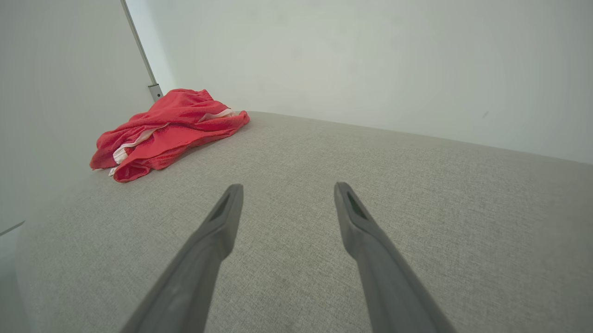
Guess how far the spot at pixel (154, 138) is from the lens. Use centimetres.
36.8 centimetres

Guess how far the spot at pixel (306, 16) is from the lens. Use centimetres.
53.9 centimetres

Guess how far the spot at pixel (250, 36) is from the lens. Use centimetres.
66.0 centimetres

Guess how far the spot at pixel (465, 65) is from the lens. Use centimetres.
41.3 centimetres

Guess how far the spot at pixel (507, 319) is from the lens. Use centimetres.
12.8 centimetres

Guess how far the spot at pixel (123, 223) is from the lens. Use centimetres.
26.6 centimetres

